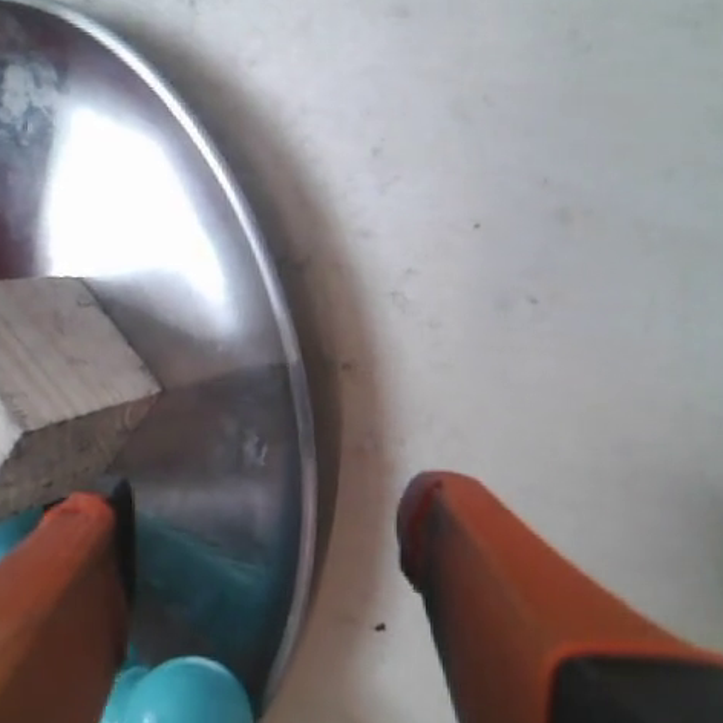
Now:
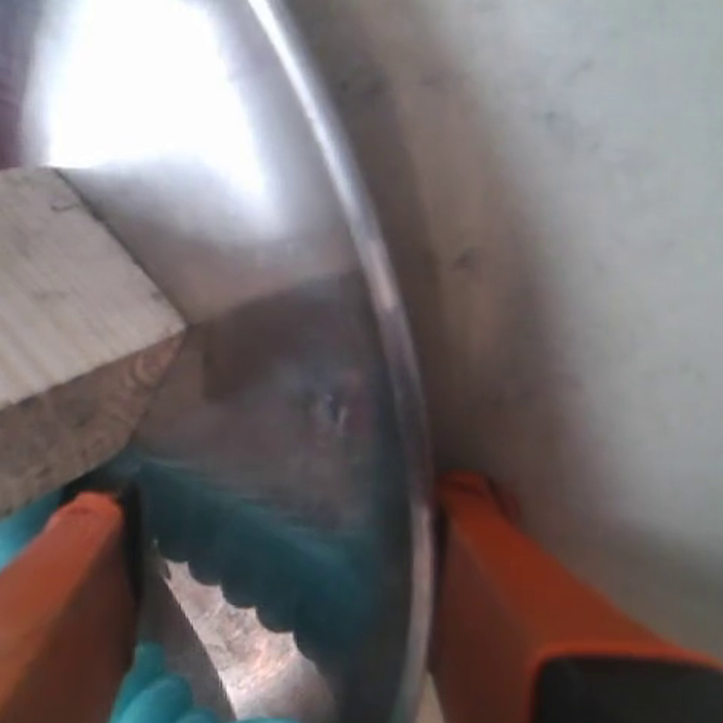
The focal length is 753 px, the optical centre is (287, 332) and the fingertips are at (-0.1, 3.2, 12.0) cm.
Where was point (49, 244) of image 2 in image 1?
[76, 327]
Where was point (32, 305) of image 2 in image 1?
[66, 366]
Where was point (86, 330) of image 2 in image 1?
[99, 384]
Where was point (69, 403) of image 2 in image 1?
[80, 432]
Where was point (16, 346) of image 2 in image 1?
[55, 389]
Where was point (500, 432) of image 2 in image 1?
[359, 470]
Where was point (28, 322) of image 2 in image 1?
[63, 376]
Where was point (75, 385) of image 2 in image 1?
[89, 418]
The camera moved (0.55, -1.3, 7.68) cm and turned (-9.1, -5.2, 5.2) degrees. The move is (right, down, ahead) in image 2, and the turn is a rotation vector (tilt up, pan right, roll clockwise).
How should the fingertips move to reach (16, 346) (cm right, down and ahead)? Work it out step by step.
Match in image 1: (55, 389)
Lens distortion: small
Without the rotation = (55, 389) rotated by (9.1, 5.2, -5.2) degrees = (129, 287)
Disparity in x = 129 - 16 = 113 px
Pixels from centre = 129 - 287 = -158 px
Depth = (focal length * move right - pixels from centre * move ahead) / disparity = (753 * 0.55 - (-158) * 7.68) / 113 = (414.15 - (-1213.44)) / 113 = 1627.59 / 113 = 14.4 cm
Right of the camera = (x - centre x) * depth / focal length = (16 - 287) * 14.4 / 753 = -5.2 cm
Down from the camera = (y - centre y) * depth / focal length = (346 - 332) * 14.4 / 753 = 0.3 cm
Offset = (right, down, depth) - fingertips = (-5.2, 0.3, 14.4) - (-0.1, 3.2, 12.0) = (-5.1, -2.9, 2.4) cm
If I closed now, would that point be between the fingertips? no
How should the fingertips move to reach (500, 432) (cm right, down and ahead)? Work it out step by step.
Match in image 1: (359, 470)
Lens distortion: small
Without the rotation = (359, 470) rotated by (9.1, 5.2, -5.2) degrees = (434, 340)
Disparity in y = 340 - 432 = -92 px
Pixels from centre = 340 - 332 = 8 px
Depth = (focal length * move down - pixels from centre * move ahead) / disparity = (753 * (-1.3) - 8 * 7.68) / (-92) = (-978.9 - 61.44) / (-92) = -1040.34 / (-92) = 11.3 cm
Right of the camera = (x - centre x) * depth / focal length = (500 - 287) * 11.3 / 753 = 3.2 cm
Down from the camera = (y - centre y) * depth / focal length = (432 - 332) * 11.3 / 753 = 1.5 cm
Offset = (right, down, depth) - fingertips = (3.2, 1.5, 11.3) - (-0.1, 3.2, 12.0) = (3.3, -1.7, -0.7) cm
If I closed now, would that point be between the fingertips? no
